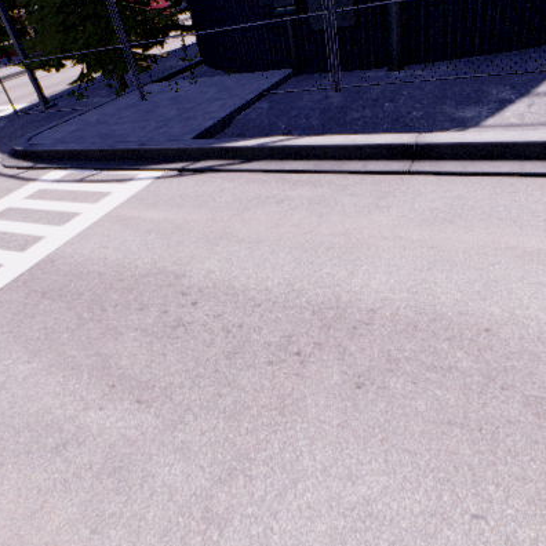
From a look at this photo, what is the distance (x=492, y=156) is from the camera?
553 centimetres

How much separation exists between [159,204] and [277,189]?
1772 mm

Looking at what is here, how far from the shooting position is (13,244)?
6236 millimetres

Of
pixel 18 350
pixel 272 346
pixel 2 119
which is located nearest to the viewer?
pixel 272 346

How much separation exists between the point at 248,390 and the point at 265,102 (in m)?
7.86

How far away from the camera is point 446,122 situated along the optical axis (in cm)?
748

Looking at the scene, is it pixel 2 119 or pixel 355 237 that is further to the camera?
pixel 2 119

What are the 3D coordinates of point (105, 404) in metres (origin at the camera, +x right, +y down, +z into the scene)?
(-1.31, 1.03, 3.44)

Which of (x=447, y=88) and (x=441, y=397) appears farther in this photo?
(x=447, y=88)

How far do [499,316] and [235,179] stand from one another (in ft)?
14.3

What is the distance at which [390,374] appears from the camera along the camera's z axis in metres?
3.18

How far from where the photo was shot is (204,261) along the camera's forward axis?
492cm

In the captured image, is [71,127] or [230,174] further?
[71,127]

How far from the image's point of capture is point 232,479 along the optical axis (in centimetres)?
275

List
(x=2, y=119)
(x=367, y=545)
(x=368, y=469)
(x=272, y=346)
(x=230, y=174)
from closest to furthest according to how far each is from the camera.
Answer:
(x=367, y=545) < (x=368, y=469) < (x=272, y=346) < (x=230, y=174) < (x=2, y=119)

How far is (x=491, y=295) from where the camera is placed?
3.65 meters

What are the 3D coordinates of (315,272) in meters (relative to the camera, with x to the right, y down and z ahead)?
(0.41, -0.01, 4.37)

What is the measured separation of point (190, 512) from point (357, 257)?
2753mm

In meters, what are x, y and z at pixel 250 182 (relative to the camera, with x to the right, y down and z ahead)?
(-0.34, -1.33, 6.49)

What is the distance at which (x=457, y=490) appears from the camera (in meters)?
2.46

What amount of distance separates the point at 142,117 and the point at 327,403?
886 cm

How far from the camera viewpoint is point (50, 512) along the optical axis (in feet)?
9.15

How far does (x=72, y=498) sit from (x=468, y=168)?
5.26 m
